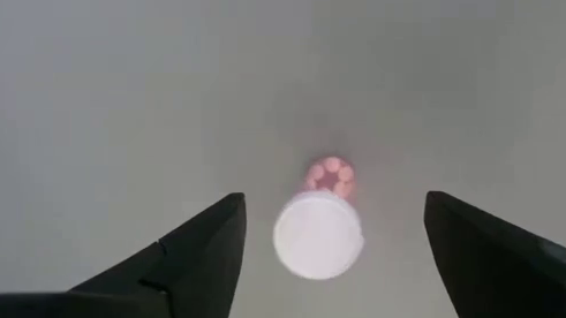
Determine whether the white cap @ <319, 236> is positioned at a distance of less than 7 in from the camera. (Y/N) Y
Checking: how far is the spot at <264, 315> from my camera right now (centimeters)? About 18.8 cm.
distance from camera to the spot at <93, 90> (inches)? 7.3 in, roughly.
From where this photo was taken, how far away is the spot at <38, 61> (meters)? The depth is 0.187 m.
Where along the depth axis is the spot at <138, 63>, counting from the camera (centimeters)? It's about 17.7 cm away.
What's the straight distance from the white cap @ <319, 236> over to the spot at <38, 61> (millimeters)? ~165 mm
